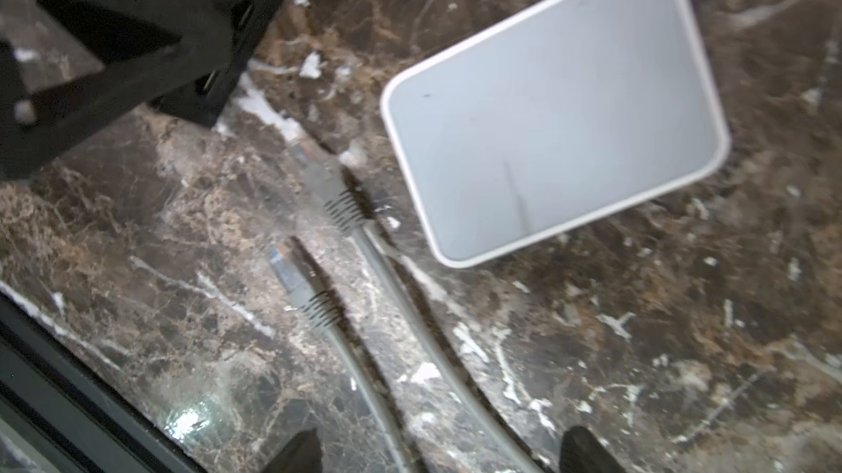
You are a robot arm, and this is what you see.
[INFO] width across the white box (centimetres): 7.1
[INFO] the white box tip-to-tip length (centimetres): 10.5
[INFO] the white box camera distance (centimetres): 12.4
